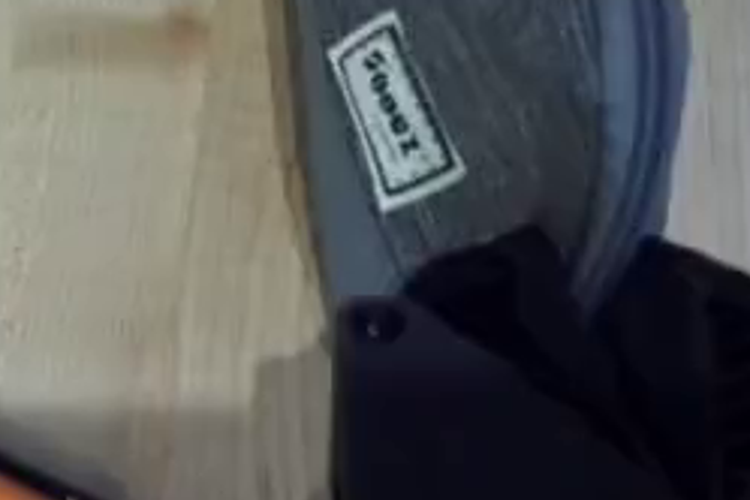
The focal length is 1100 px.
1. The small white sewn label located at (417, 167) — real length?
38 millimetres
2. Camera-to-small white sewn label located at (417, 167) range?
223 millimetres
